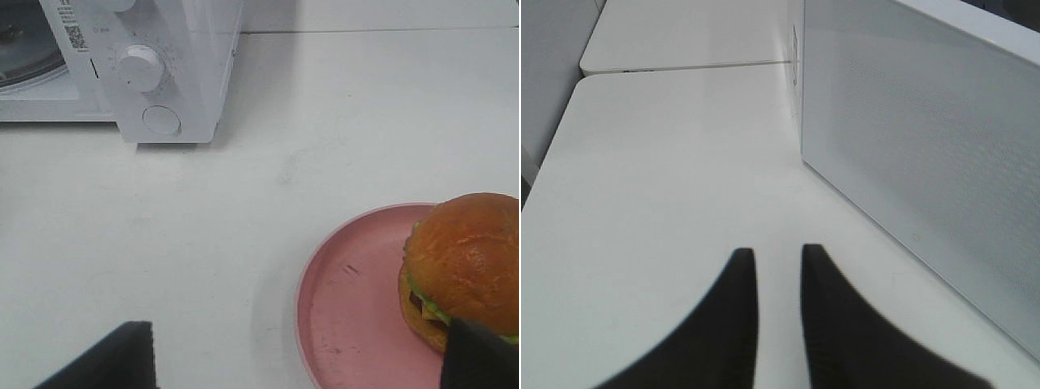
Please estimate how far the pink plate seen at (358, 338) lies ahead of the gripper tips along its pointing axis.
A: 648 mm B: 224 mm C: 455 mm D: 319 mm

B: 224 mm

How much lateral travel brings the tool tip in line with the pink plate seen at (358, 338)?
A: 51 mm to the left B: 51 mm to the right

B: 51 mm to the right

